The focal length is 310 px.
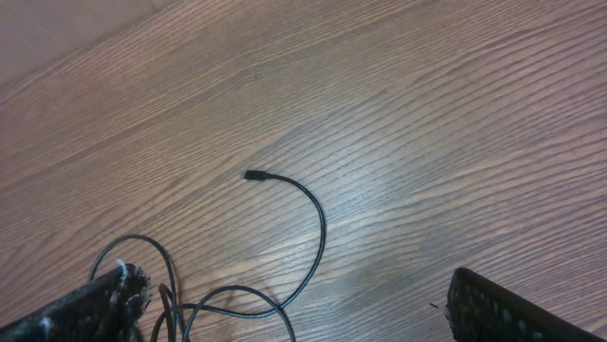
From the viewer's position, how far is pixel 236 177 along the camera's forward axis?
14.30 inches

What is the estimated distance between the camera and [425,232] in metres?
0.31

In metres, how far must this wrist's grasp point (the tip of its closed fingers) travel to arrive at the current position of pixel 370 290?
0.24

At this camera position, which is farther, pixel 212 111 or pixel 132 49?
pixel 132 49

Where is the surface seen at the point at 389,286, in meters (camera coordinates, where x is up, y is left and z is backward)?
(-0.117, -0.089, -0.309)

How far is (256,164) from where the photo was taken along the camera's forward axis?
1.188ft

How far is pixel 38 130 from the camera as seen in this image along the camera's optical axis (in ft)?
1.42

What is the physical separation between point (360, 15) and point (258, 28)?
0.13 metres

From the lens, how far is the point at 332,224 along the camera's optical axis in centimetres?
33.2

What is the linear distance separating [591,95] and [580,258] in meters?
0.17

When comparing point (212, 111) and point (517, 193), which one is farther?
point (212, 111)

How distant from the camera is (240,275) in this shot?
33.7 cm

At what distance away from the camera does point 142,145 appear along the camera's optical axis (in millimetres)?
396

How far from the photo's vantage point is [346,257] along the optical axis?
32.2cm

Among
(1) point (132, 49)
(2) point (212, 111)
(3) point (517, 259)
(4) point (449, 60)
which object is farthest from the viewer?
(1) point (132, 49)

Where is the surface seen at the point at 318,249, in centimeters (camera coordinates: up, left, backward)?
(-8.5, -1.9, -32.9)

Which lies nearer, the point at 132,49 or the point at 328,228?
the point at 328,228

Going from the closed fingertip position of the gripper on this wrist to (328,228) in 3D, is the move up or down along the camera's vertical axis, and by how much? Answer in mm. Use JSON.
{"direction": "down", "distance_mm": 28}

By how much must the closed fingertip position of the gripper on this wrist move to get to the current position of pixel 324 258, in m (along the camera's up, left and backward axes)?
(-0.059, -0.026, -0.231)

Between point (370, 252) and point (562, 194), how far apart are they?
0.643ft

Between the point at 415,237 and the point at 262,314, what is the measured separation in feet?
0.59

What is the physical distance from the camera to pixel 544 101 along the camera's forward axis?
320 mm

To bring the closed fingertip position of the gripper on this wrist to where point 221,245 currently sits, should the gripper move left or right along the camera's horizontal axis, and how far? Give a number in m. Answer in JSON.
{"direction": "left", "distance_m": 0.090}

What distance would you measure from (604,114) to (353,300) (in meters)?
0.32

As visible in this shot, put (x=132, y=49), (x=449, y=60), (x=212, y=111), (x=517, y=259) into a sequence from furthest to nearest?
(x=132, y=49) > (x=212, y=111) > (x=449, y=60) > (x=517, y=259)

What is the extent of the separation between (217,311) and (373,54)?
13.46 inches

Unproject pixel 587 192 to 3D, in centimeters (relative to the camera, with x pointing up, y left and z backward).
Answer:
(-2.2, -27.8, -29.5)
